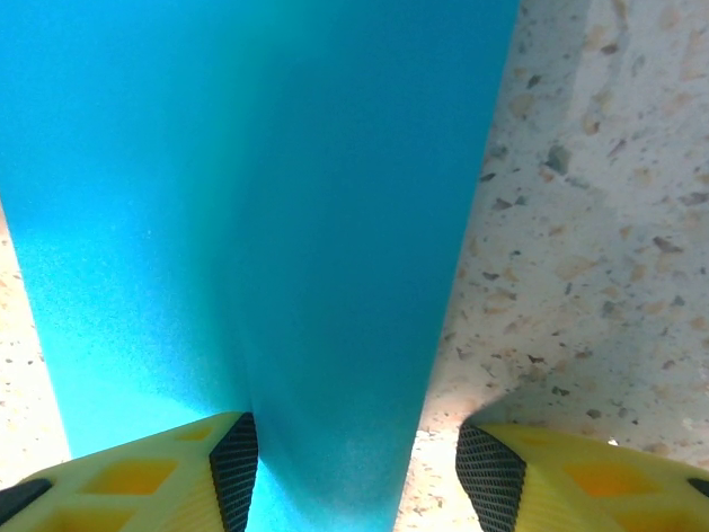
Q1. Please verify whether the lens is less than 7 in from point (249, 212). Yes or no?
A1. yes

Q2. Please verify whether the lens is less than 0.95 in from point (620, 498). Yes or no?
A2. no

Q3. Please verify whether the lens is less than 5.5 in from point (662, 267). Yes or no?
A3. yes

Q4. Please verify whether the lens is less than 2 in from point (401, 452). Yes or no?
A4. no

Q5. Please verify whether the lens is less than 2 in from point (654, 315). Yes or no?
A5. no

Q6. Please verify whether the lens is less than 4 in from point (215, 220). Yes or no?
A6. yes

